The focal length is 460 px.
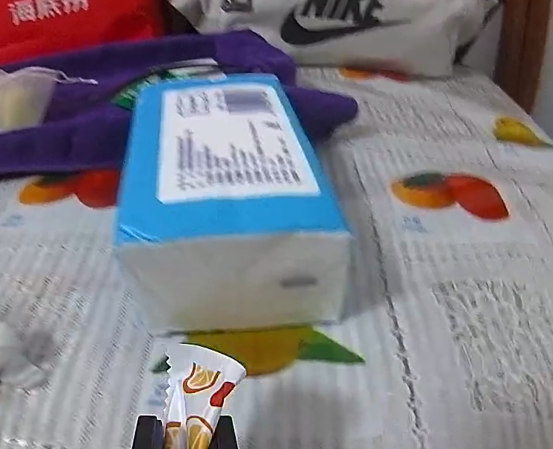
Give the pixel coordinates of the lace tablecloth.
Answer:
[511, 328]

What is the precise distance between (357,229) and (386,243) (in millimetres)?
19

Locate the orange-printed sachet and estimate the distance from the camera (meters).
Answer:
[194, 447], 0.103 meters

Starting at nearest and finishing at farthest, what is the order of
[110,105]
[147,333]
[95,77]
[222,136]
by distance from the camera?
[147,333] < [222,136] < [110,105] < [95,77]

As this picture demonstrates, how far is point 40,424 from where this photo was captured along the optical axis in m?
0.152

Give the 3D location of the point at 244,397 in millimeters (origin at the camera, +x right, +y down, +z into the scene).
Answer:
(-11, 67, 171)

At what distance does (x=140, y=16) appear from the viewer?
18.17 inches

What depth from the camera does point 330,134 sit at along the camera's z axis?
348mm

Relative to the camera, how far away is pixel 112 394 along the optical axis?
0.167 metres

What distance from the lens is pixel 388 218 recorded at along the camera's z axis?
26.9 centimetres

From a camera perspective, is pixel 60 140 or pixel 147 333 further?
pixel 60 140

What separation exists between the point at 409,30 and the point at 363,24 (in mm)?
52

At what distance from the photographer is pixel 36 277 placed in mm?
221

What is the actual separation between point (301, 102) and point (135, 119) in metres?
0.122

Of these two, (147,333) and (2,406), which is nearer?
(2,406)

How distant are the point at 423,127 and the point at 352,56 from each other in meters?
0.141

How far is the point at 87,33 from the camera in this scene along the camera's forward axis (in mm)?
463

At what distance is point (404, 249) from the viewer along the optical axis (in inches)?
9.76

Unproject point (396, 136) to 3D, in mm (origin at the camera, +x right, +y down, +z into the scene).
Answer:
(98, -73, 361)
